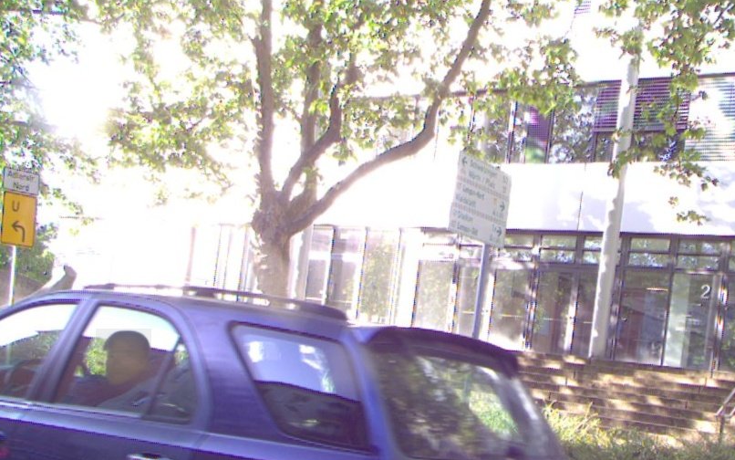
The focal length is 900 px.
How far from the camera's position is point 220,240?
31.0 m

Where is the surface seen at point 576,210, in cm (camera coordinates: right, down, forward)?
(539, -48, 2300)

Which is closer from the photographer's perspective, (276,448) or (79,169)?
(276,448)

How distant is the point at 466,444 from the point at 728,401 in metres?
13.6

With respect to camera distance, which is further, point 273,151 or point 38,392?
point 273,151

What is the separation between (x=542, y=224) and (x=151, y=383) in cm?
2045

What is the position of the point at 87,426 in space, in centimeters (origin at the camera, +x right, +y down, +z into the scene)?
(-110, 75, 361)

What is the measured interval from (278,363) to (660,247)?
24833 millimetres

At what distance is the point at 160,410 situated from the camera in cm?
414

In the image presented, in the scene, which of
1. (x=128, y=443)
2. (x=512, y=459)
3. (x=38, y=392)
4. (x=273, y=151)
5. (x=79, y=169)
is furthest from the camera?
(x=79, y=169)

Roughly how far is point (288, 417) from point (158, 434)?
584 millimetres

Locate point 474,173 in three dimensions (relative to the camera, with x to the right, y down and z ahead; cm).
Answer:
(107, -52, 896)

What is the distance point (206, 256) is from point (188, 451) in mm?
29529

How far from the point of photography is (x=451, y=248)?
26.8 metres

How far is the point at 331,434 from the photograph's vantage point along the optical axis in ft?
11.4

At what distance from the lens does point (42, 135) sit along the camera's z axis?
19529mm

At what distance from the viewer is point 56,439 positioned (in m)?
3.66

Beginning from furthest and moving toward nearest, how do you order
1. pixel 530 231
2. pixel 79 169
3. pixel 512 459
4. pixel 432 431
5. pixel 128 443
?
pixel 530 231, pixel 79 169, pixel 128 443, pixel 512 459, pixel 432 431

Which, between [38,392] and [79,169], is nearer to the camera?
[38,392]

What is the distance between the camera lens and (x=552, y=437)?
11.3ft

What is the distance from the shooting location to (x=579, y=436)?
152 inches

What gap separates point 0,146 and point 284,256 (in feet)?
33.4

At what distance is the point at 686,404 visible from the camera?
15.1 m
